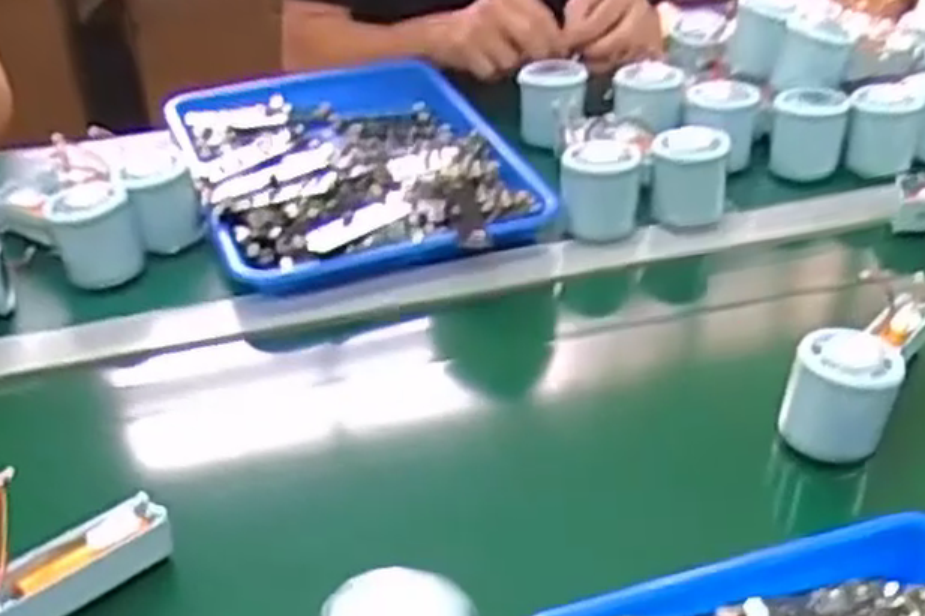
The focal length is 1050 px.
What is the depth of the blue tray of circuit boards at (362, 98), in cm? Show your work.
Edge pixels: (218, 261), (553, 188)
Physical span ≈ 27.8 cm
Span in pixels = √((553 - 218)² + (261 - 188)²) = 343 px
Distance from the camera = focal length × physical span / span in pixels = 1050 × 27.8 / 343 = 85.1 cm
